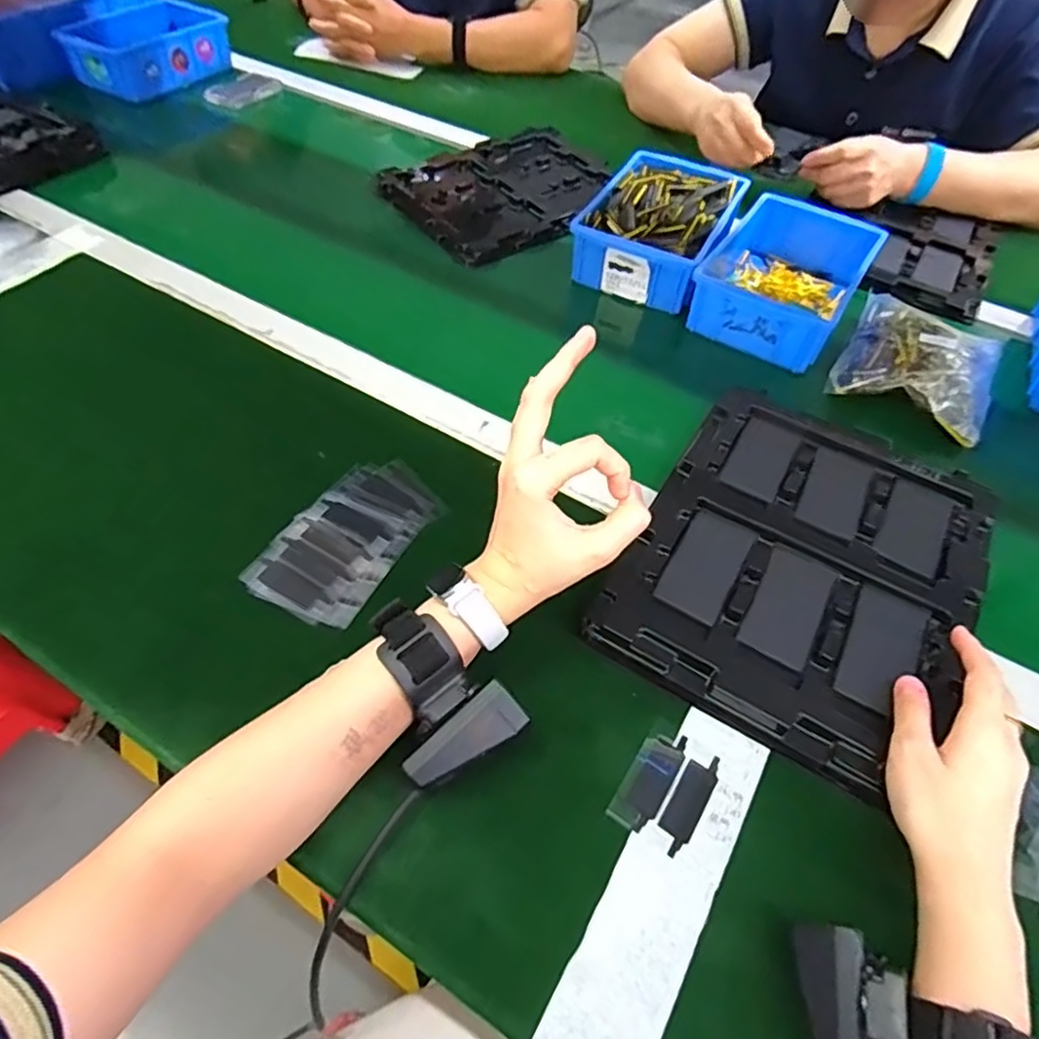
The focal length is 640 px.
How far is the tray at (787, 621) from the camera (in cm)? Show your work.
Endpoints: (626, 549), (950, 729)
Physical size ≈ 26.4 cm
Size in the image = sqrt((950 - 626)^2 + (729 - 549)^2) = 371 px
Distance from the camera = focal length * physical size / size in the image = 640 * 26.4 / 371 = 45.5 cm
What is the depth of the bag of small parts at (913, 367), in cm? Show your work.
Endpoints: (844, 347), (990, 405)
Physical size ≈ 14.7 cm
Size in the image = sqrt((990 - 844)^2 + (405 - 347)^2) = 157 px
Distance from the camera = focal length * physical size / size in the image = 640 * 14.7 / 157 = 59.9 cm
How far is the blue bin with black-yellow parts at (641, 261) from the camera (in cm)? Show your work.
Endpoints: (678, 157), (627, 302)
Physical size ≈ 17.1 cm
Size in the image = sqrt((678 - 627)^2 + (302 - 157)^2) = 154 px
Distance from the camera = focal length * physical size / size in the image = 640 * 17.1 / 154 = 71.1 cm
